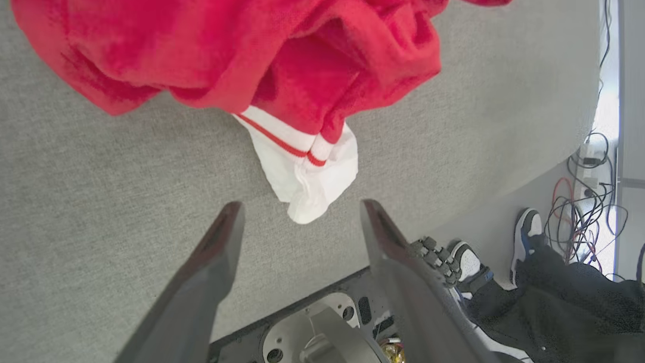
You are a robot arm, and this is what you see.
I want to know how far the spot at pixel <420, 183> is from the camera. 26.2 centimeters
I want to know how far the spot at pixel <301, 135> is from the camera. 14.0 centimeters
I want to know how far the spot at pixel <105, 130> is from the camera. 14.6 centimeters
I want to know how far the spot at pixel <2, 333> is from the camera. 14.9 centimeters
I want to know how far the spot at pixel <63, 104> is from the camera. 13.5 centimeters
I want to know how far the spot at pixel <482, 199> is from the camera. 31.3 centimeters
